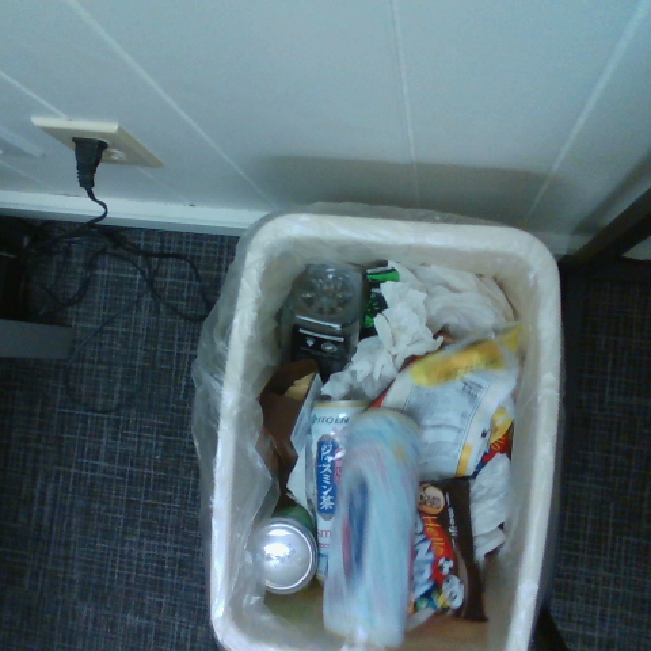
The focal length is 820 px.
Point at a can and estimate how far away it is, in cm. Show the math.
Location: (289, 558)
Endpoints: (275, 513), (298, 590)
Size in pixels = √((298 − 275)² + (590 − 513)²) = 80 px
Actual size ≈ 6.5 cm
Distance = focal length × actual size / size in pixels = 820 × 6.5 / 80 = 66.6 cm
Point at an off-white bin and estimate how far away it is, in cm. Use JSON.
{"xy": [403, 224], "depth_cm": 64.8}
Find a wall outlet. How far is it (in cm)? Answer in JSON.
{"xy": [134, 152], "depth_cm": 76.3}
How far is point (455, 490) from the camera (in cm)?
69.9
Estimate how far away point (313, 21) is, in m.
0.454
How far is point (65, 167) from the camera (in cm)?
88.6
